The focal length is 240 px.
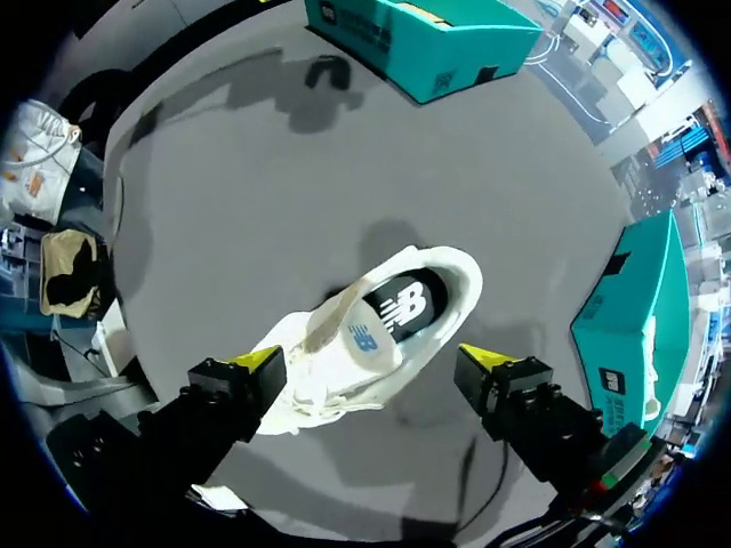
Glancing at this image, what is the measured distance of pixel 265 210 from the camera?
279 mm

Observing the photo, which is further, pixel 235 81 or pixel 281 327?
pixel 235 81

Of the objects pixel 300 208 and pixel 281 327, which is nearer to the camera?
pixel 281 327

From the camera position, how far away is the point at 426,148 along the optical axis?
0.957 feet

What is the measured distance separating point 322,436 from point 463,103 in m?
0.52

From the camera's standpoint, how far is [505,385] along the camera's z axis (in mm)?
62

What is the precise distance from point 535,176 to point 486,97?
0.532 ft

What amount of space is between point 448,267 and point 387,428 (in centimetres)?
21.6

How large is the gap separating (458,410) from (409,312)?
15.9 centimetres

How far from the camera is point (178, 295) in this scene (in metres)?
0.26

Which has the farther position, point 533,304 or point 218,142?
point 218,142

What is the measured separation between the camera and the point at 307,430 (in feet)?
0.80

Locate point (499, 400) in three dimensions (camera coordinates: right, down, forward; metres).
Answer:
(0.044, 0.046, 0.063)

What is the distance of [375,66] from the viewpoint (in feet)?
1.00

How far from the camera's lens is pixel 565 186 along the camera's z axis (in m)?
0.29

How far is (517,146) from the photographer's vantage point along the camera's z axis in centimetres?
29.7

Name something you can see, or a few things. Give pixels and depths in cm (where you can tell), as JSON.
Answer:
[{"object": "tongue", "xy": [360, 338]}, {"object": "dark insole", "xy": [399, 306], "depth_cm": 22.5}]

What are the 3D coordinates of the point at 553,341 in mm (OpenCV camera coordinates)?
(265, 112, 259)
